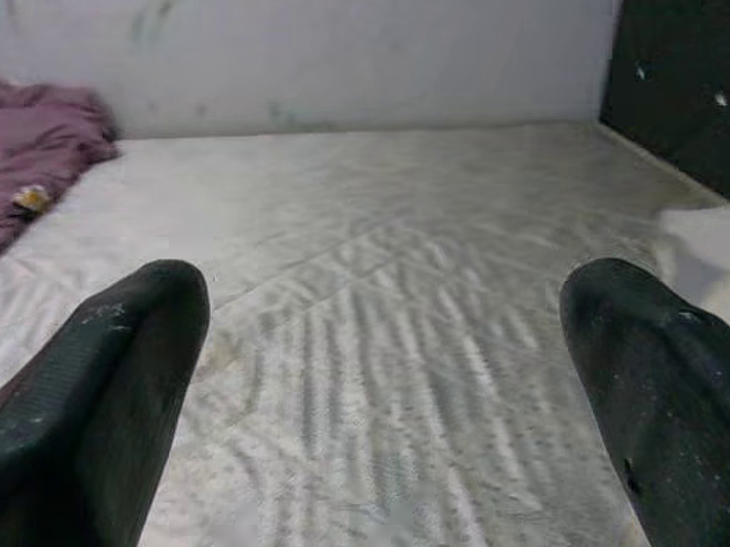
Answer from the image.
the spot at (38, 366) camera range: 65 millimeters
the spot at (550, 525) camera range: 473 millimeters
the spot at (392, 362) camera range: 650 millimeters
the spot at (470, 521) camera range: 475 millimeters
the spot at (669, 194) camera range: 1047 millimeters
the spot at (359, 381) camera range: 623 millimeters
the spot at (302, 526) depth from viewpoint: 471 millimeters
the spot at (550, 525) → the spot at (38, 366) length: 490 millimeters
